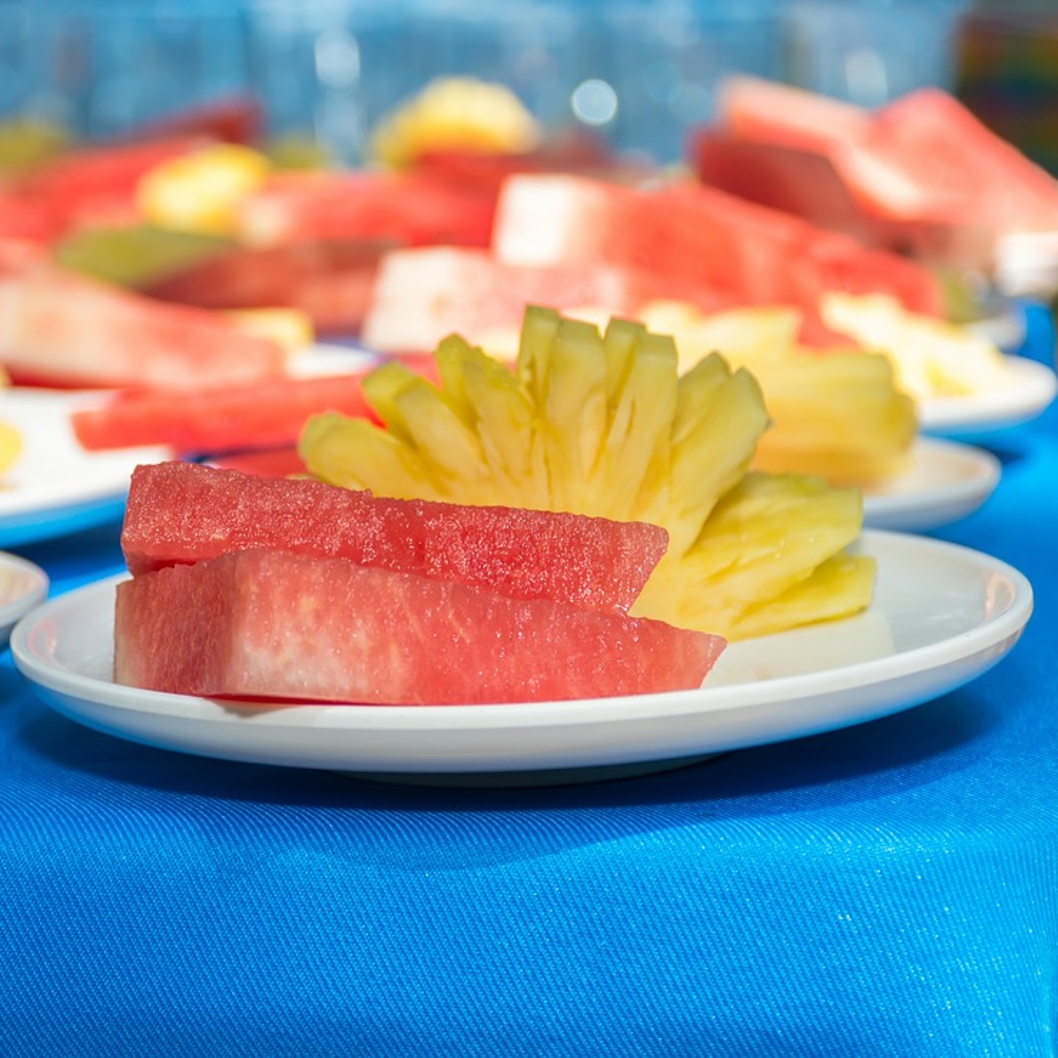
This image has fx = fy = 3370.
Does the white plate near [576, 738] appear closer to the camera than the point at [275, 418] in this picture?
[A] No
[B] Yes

[B] Yes

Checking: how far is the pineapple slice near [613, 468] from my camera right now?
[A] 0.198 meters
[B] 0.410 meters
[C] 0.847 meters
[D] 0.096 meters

[C] 0.847 meters

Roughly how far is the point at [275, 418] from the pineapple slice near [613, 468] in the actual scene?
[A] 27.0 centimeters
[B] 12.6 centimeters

[A] 27.0 centimeters

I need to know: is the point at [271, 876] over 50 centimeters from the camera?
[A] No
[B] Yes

[B] Yes

